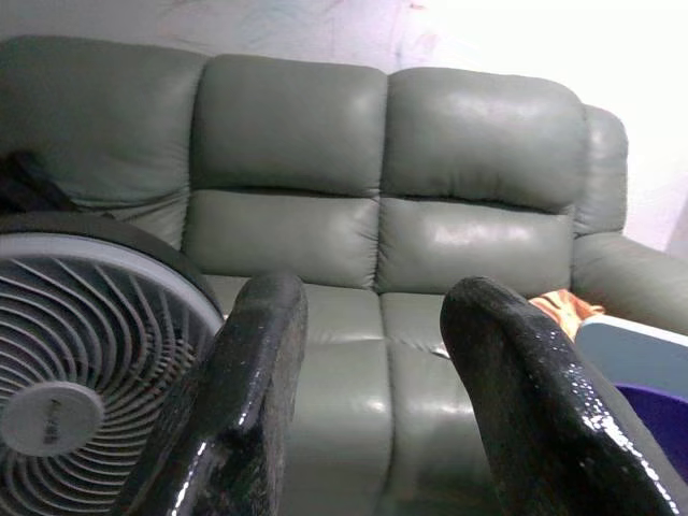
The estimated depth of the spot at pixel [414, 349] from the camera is 86.1 centimeters.
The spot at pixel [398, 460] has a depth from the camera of 69.6 centimeters.
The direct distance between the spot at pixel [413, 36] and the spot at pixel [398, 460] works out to 116.7 centimeters.
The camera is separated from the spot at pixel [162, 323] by 30.5 centimeters.
